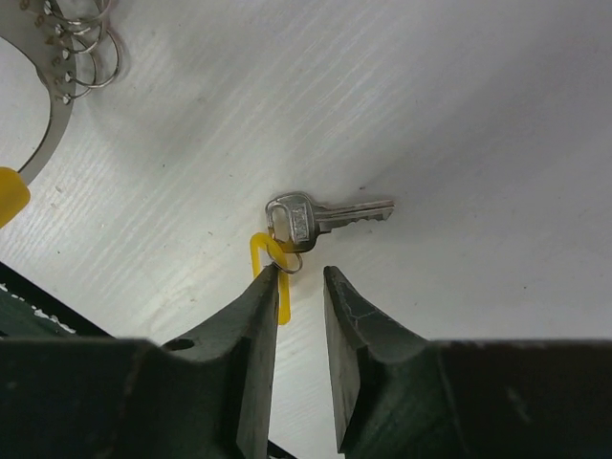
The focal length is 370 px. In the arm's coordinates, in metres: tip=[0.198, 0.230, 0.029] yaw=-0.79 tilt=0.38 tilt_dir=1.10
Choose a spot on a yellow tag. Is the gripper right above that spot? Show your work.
Yellow tag: pixel (262, 241)
Going straight down, the gripper lands at: (306, 251)
Gap right in the image ≈ -0.020 m
Gap up in the image ≈ 0.001 m
Image right, in the arm's axes = (cos(yaw), sin(yaw)) = (cos(-0.79), sin(-0.79)) = (0.704, -0.710)
Image up, in the arm's axes = (-sin(yaw), cos(yaw)) = (0.710, 0.704)
Move = gap right × image right + gap up × image up = -0.020 × (0.704, -0.710) + 0.001 × (0.710, 0.704) = (-0.013, 0.015) m
Goal = tip + move = (0.198, 0.230) + (-0.013, 0.015) = (0.185, 0.245) m
Length of the move = √((-0.013)² + 0.015²) = 0.01985 m
Lined up (within 0.02 m)? 0.01985 < 0.02, so yes
